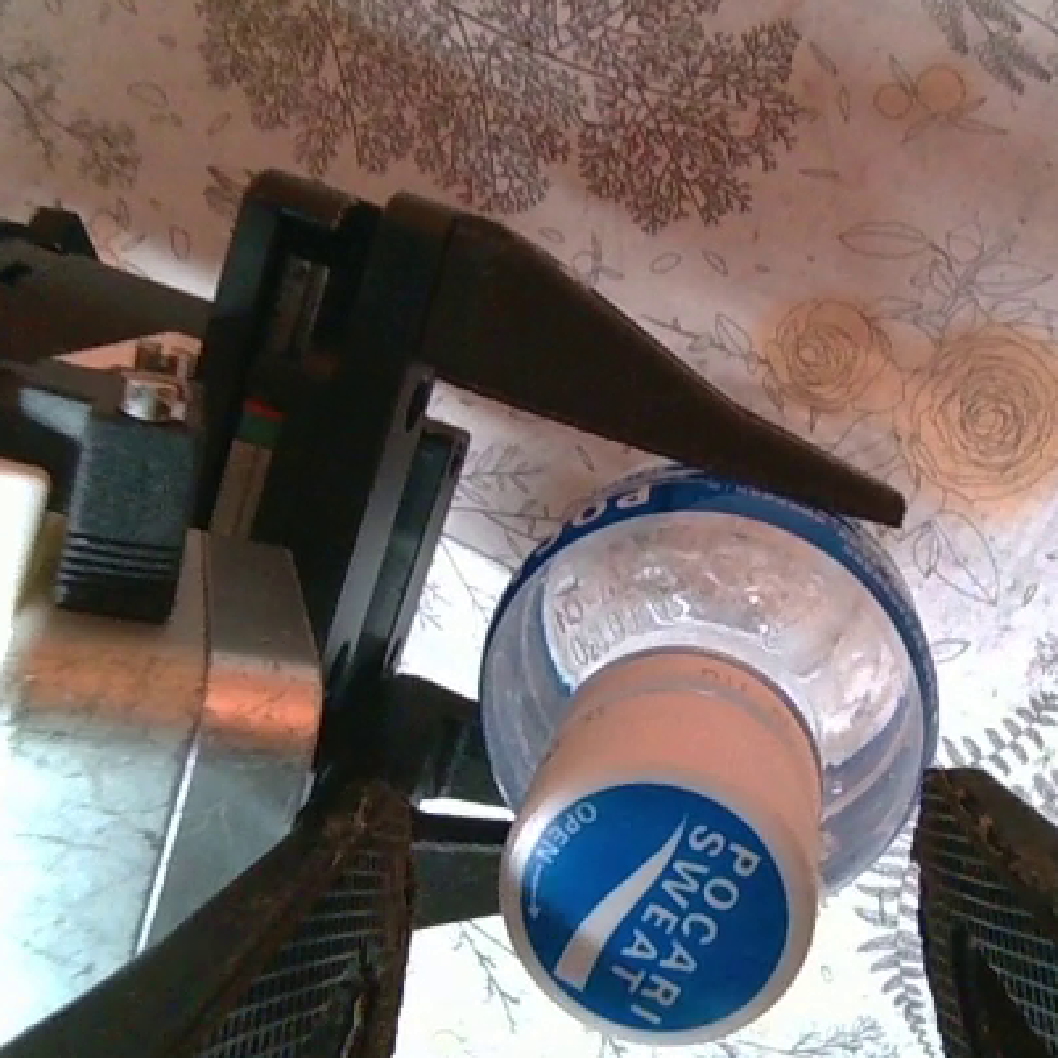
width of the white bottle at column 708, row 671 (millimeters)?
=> My estimate is 59 mm.
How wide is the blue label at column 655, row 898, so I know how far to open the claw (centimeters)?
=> Maybe 2.4 cm.
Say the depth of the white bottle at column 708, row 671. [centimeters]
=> About 11.2 cm from the camera.
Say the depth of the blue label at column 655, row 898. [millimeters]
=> It's 93 mm away.
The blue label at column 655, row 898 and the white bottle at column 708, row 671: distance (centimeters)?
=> Best guess: 2.6 cm.
